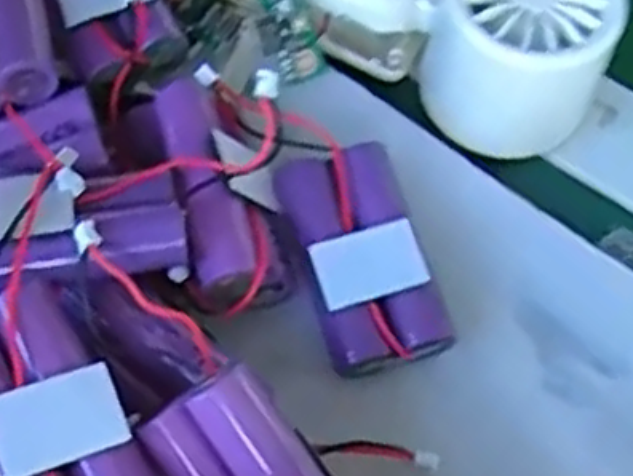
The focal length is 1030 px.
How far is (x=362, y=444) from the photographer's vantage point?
288 millimetres

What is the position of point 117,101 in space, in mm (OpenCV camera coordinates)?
(-63, -43, 322)

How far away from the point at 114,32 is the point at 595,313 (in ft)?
0.567

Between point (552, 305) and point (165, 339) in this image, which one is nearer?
point (165, 339)

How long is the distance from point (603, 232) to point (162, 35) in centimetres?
15.4

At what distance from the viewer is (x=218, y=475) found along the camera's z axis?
0.259 m

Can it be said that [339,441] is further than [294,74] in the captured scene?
No

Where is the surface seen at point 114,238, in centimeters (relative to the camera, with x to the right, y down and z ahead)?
(-5.3, 0.0, 27.2)

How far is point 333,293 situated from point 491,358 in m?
0.052

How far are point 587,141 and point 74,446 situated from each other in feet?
0.651

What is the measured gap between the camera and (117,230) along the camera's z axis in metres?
0.273

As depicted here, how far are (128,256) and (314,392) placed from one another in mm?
65

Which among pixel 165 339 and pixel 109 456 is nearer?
pixel 109 456

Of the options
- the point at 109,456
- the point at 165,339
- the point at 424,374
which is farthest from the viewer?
the point at 424,374

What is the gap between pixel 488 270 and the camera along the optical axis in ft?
1.044

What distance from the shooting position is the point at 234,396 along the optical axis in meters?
0.257

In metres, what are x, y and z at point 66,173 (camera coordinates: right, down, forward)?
(-0.068, -0.018, 0.277)

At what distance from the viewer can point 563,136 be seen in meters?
0.342

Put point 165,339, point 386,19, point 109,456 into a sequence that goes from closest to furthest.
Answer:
point 109,456 < point 165,339 < point 386,19

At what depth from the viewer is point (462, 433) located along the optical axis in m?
0.294

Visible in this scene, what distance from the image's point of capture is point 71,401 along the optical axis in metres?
0.246

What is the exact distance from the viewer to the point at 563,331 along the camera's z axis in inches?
12.23

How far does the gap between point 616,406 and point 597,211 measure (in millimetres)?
69
